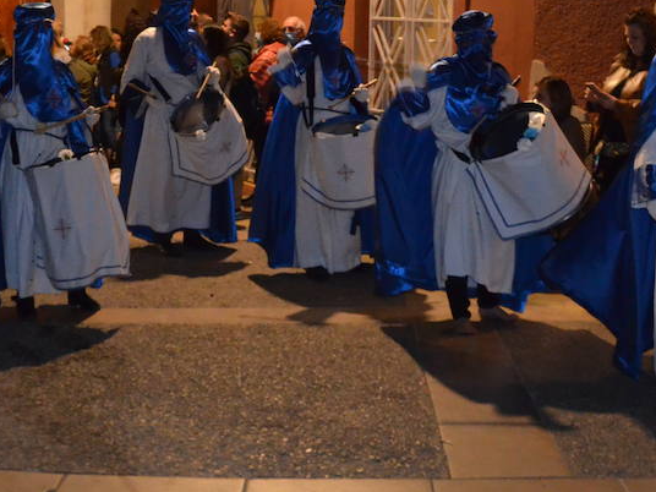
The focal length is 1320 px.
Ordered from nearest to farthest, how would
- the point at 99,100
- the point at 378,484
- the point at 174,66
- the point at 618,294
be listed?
the point at 378,484 < the point at 618,294 < the point at 174,66 < the point at 99,100

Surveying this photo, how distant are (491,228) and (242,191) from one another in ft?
17.7

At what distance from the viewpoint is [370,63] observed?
44.6 feet

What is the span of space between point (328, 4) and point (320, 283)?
183 cm

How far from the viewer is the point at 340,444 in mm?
5706

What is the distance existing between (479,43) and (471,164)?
0.66 meters

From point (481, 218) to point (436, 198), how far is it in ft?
0.98

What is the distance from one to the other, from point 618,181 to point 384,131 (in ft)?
6.03

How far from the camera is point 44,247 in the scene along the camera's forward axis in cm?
747

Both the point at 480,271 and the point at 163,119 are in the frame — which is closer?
the point at 480,271

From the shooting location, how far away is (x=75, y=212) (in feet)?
24.3

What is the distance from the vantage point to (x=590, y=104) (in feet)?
26.7

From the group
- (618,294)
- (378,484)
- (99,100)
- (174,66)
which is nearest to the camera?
(378,484)

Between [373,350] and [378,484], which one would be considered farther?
[373,350]

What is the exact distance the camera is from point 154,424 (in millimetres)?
5938

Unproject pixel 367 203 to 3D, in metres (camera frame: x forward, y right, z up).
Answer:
(8.42, 0.25, 0.27)

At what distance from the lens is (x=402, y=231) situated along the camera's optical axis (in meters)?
7.76

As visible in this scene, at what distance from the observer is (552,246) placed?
7527 millimetres

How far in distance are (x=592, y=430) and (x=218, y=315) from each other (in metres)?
2.74

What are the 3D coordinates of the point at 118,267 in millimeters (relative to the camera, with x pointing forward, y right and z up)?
(7648, -1222, -125)

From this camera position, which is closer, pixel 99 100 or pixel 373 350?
pixel 373 350

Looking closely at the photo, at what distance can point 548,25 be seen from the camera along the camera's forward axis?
1092cm

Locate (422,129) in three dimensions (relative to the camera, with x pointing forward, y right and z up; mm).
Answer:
(7471, 528, 657)
